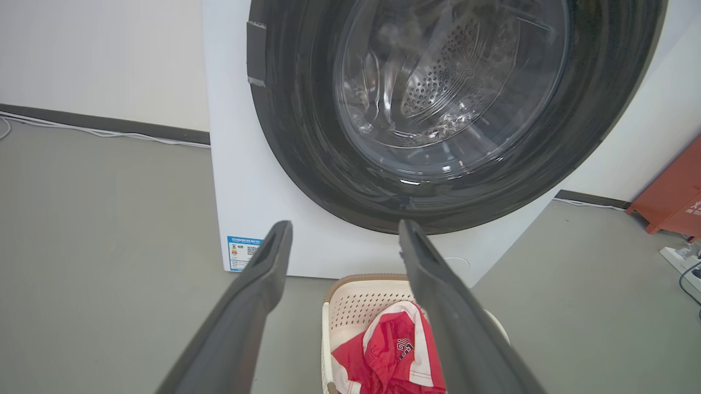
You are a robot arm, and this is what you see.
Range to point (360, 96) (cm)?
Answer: 39.3 cm
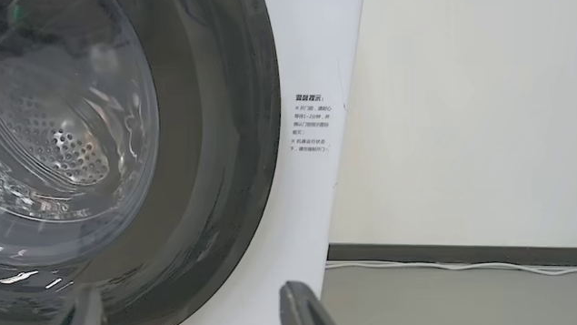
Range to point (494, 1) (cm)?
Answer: 75.8 cm
